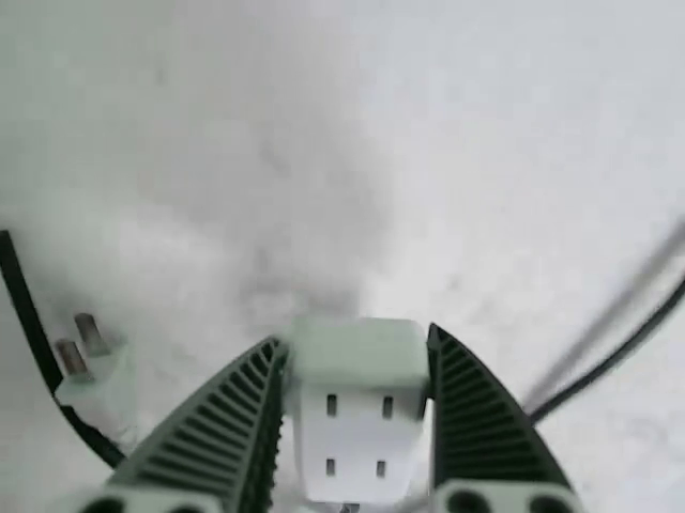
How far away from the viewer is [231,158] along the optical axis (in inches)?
4.87

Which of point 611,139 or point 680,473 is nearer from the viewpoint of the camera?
point 611,139

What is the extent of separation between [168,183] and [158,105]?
0.067ft

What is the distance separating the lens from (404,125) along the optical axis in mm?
119

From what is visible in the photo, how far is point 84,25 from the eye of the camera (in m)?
0.110

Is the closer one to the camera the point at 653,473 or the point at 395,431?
the point at 395,431

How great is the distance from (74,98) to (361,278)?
0.087 m

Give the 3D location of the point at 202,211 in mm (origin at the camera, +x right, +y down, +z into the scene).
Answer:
(-35, -11, 133)

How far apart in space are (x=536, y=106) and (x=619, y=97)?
0.059ft

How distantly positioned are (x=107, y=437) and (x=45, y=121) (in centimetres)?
11.1

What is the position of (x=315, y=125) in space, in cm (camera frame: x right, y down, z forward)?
(-0.4, -3.1, 11.9)

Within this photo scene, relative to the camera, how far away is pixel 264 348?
11.8cm

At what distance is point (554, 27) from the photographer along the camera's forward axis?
106 mm

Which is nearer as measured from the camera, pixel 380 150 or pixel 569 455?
pixel 380 150

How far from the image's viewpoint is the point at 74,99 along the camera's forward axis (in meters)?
0.118

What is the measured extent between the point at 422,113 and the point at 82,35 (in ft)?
0.263

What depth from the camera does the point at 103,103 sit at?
0.118 meters

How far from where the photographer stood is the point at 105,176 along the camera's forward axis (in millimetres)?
127

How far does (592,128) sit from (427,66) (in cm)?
4.3

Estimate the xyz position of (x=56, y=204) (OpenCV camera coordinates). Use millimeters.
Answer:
(-75, -13, 133)

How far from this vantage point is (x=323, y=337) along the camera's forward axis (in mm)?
116
